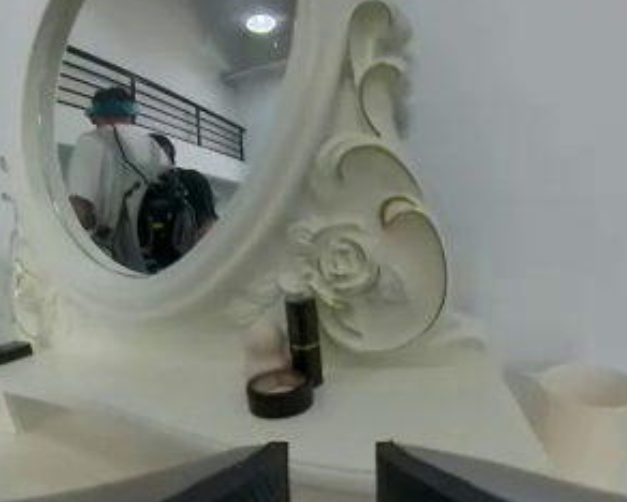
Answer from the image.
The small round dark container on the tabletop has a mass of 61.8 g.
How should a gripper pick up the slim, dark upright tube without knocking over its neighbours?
Grip its sides gently and lift straight up
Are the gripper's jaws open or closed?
The gripper's jaws are open.
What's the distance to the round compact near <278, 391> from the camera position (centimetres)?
20.6 cm
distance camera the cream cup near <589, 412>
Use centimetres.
14.8 cm
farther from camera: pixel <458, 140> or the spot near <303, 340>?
pixel <458, 140>
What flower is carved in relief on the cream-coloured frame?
A rose
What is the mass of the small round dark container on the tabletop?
Its mass is 61.8 g.
